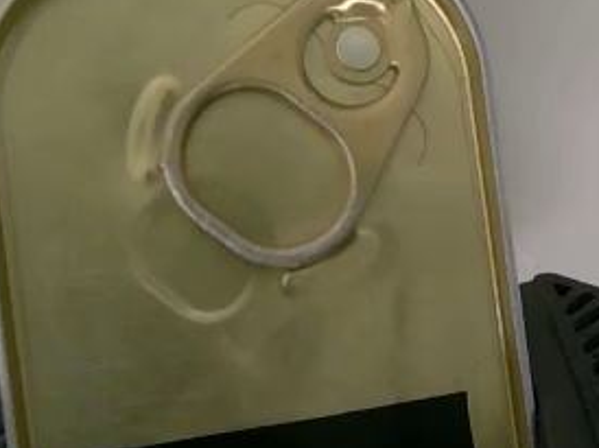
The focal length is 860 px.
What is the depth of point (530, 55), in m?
0.152
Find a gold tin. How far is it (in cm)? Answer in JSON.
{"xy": [237, 167], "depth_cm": 9.3}
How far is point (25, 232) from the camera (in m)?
0.089
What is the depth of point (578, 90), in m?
0.155
